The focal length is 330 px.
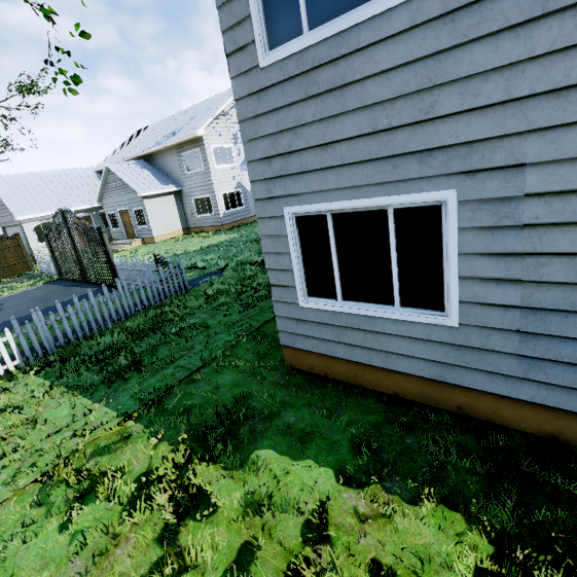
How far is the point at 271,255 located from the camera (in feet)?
15.3

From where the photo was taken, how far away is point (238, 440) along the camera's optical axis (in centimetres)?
407

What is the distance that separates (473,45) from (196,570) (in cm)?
481

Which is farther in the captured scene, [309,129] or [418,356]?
[418,356]

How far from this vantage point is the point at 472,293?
3.30m

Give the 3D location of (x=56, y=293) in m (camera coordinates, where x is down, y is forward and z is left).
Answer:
(0.20, 14.06, 10.25)

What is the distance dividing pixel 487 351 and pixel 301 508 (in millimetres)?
2369

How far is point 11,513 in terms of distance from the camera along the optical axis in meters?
3.55

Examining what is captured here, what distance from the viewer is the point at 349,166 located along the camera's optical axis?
11.6 feet

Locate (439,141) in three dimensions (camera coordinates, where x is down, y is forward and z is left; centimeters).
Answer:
(-133, 297, -135)

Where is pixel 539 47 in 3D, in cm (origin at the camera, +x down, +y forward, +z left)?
(-175, 240, -182)

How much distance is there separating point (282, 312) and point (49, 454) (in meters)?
3.63

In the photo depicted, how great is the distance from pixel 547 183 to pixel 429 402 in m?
2.63

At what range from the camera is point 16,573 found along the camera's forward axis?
2.96 metres

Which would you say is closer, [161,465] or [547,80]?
[547,80]

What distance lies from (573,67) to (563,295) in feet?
5.70

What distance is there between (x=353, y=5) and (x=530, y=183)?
2.26m

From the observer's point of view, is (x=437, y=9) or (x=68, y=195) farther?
(x=68, y=195)

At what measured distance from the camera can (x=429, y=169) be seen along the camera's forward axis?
10.2 feet

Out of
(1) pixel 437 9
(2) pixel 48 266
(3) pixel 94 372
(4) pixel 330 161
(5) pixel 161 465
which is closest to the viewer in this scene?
(1) pixel 437 9

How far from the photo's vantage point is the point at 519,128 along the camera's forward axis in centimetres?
263

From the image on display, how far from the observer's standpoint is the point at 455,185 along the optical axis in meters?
3.04

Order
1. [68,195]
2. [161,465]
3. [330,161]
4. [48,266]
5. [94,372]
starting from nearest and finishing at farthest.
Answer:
[330,161] → [161,465] → [94,372] → [48,266] → [68,195]
